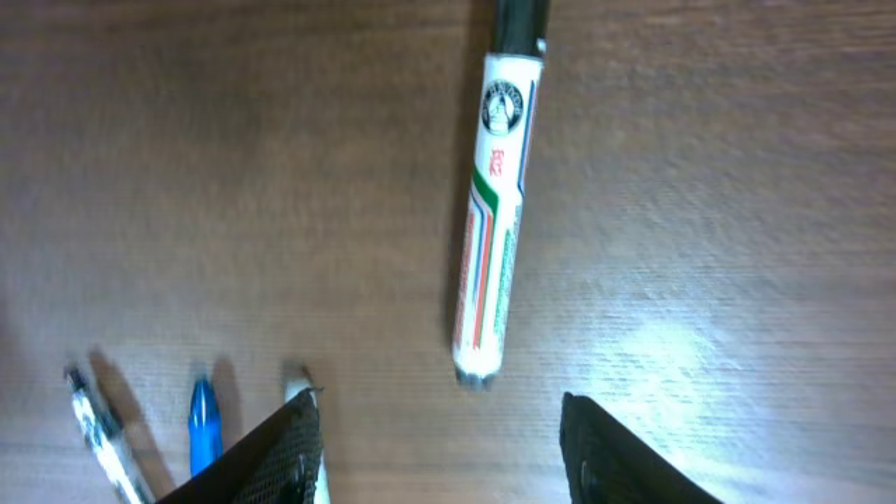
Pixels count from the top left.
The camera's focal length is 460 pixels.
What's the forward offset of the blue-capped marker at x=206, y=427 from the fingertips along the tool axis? about 0.056 m
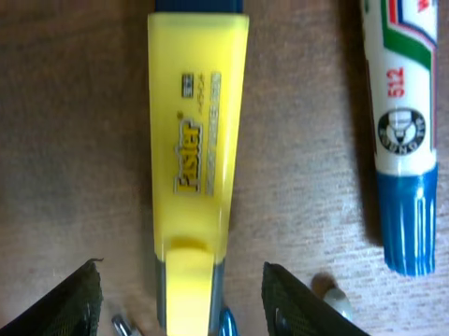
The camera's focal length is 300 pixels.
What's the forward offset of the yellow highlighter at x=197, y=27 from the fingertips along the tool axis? about 0.009 m
